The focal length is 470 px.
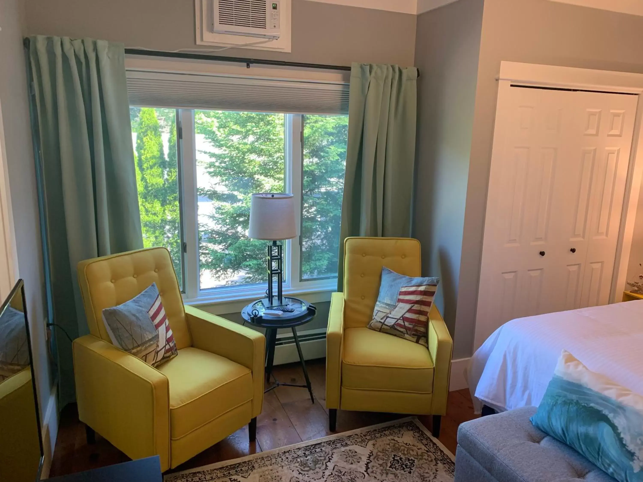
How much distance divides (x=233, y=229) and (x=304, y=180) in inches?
22.2

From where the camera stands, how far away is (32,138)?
2330 millimetres

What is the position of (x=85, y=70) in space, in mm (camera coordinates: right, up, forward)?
(-1174, 846, 2332)

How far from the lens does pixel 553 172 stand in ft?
9.40

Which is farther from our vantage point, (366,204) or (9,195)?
(366,204)

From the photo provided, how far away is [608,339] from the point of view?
2.05 metres

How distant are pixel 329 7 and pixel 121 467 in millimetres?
2585

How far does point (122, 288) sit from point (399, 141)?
1885 millimetres

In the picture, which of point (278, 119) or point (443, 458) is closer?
point (443, 458)

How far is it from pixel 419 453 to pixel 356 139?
182cm

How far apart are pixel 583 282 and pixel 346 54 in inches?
85.5

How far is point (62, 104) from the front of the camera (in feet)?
7.53

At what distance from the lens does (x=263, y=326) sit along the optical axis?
2.55 metres

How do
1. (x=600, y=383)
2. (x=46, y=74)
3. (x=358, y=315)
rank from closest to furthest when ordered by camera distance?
1. (x=600, y=383)
2. (x=46, y=74)
3. (x=358, y=315)

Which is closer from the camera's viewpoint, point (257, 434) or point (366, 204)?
point (257, 434)

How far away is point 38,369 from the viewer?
2.08 meters

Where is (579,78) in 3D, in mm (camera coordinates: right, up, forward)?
(1525, 957, 2771)

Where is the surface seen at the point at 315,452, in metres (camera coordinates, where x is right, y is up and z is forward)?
(-0.03, -1.04, 2.31)

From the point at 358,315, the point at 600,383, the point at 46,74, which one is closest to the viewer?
the point at 600,383

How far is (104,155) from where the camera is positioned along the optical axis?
247cm

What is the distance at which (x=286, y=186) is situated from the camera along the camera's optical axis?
121 inches

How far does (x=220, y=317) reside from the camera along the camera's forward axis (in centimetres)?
273

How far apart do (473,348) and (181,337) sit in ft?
5.82
